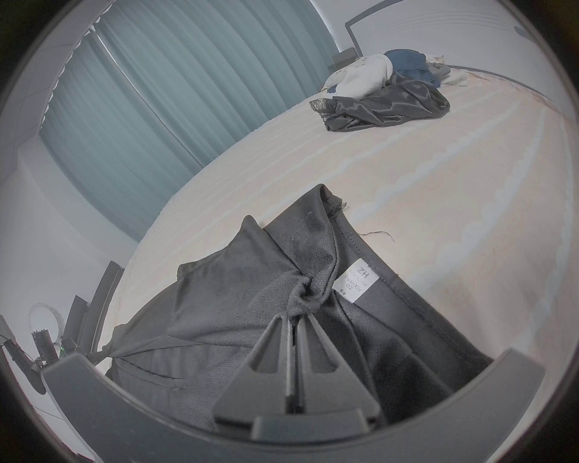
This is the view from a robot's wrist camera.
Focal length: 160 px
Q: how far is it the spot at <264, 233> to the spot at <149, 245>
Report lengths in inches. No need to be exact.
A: 29
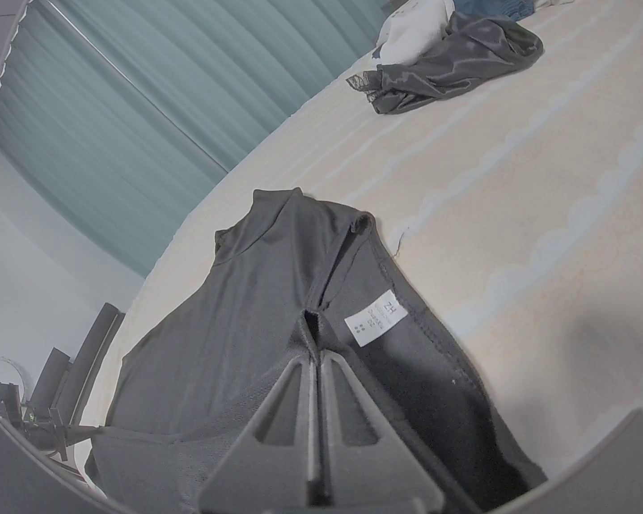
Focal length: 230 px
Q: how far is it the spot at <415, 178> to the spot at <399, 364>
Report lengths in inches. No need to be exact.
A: 6
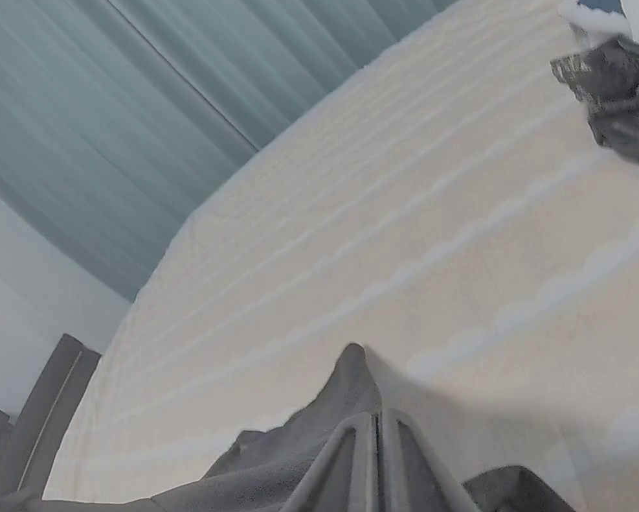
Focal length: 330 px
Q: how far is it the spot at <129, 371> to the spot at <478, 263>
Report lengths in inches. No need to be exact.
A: 28
